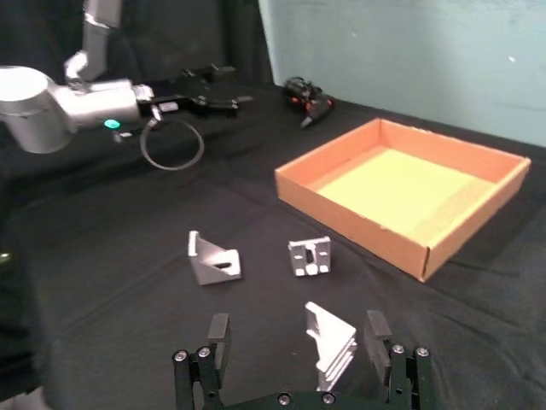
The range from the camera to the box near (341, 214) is 0.339 m.
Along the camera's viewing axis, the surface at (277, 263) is 0.330 m out.
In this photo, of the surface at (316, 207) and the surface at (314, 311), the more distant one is the surface at (316, 207).
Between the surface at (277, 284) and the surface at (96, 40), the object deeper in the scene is the surface at (96, 40).
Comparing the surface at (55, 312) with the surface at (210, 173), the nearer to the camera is the surface at (55, 312).
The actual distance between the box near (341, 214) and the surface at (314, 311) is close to 0.125 m.
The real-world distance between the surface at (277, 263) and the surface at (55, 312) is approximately 0.212 m.
